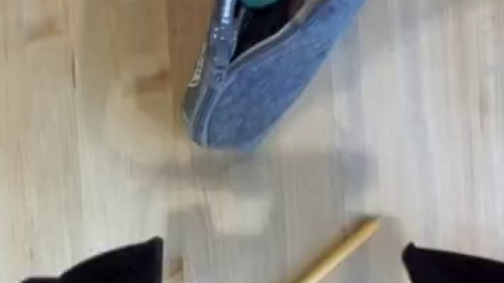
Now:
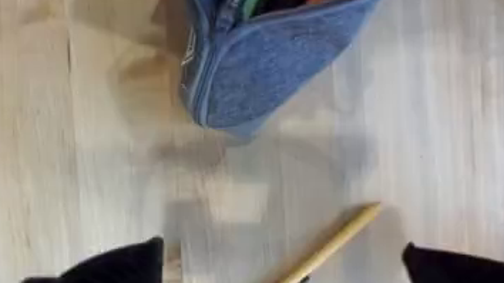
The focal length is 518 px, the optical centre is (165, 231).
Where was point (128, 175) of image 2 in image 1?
[131, 189]
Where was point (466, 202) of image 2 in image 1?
[466, 217]
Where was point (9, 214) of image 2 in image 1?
[13, 227]
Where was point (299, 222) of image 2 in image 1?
[300, 236]
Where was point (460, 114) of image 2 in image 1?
[459, 130]
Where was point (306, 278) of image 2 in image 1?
out of view
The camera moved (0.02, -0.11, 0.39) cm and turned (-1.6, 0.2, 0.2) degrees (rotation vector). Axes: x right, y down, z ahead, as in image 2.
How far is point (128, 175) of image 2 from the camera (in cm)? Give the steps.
Same point in image 1: (131, 189)
Lens distortion: small
With the camera's turn undone = (131, 189) rotated by (1.6, -0.2, -0.2) degrees = (129, 175)
Shift in x = 129 − 128 = 1 px, too small to triangulate
Estimated depth ≈ 47.1 cm
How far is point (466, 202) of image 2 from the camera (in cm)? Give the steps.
Same point in image 1: (466, 217)
Lens distortion: small
With the camera's turn undone = (466, 217) rotated by (1.6, -0.2, -0.2) degrees = (464, 202)
Shift in x = 464 − 466 = -2 px, too small to triangulate
Estimated depth ≈ 41.7 cm
